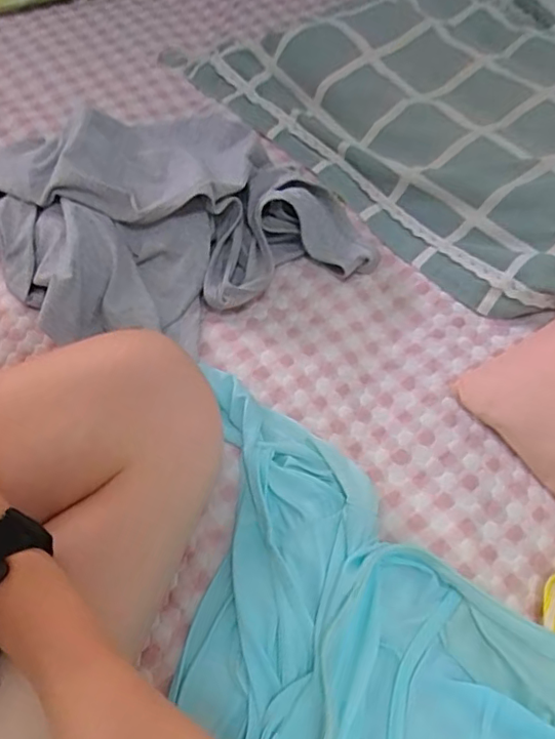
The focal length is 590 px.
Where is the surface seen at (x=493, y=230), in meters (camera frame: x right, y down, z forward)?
(0.190, -0.118, 0.571)

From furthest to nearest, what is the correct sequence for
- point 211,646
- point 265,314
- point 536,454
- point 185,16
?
point 185,16 → point 265,314 → point 536,454 → point 211,646

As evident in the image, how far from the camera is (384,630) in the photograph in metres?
0.380

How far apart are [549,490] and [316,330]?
22.4 cm

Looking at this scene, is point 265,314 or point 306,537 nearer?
point 306,537

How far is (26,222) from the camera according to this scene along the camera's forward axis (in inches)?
20.63

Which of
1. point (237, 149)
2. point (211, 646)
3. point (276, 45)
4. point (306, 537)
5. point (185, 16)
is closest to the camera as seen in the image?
point (211, 646)

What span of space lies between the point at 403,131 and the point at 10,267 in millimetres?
399

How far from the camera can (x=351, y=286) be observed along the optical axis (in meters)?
0.561

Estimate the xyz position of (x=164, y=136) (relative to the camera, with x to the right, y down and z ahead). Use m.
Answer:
(-0.113, -0.222, 0.616)

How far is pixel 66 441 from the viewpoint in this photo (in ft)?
1.051

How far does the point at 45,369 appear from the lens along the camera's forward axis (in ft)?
1.147

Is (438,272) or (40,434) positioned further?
(438,272)

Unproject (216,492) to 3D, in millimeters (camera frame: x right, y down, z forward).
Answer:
(-46, 93, 428)

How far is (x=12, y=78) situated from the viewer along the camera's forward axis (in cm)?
71.7

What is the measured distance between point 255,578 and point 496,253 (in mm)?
357

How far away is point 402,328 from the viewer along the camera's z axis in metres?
0.542

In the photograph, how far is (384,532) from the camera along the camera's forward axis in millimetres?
425

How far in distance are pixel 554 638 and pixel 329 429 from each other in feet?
0.677

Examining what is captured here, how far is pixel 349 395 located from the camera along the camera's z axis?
19.45 inches

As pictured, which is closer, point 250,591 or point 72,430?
point 72,430

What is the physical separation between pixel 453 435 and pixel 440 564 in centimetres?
11.4

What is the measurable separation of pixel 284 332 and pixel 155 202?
0.506ft
